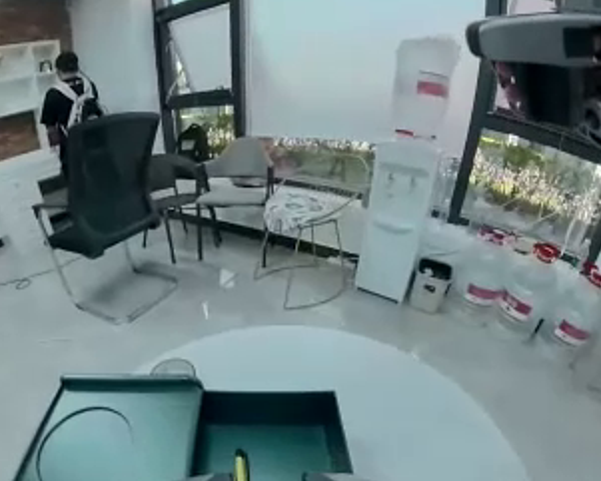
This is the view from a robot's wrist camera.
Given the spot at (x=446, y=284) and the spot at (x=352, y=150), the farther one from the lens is the spot at (x=352, y=150).
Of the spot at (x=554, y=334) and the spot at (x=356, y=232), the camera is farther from the spot at (x=356, y=232).
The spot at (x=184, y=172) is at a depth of two hundred sixty-nine centimetres.
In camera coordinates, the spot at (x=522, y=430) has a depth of one hundred centimetres.
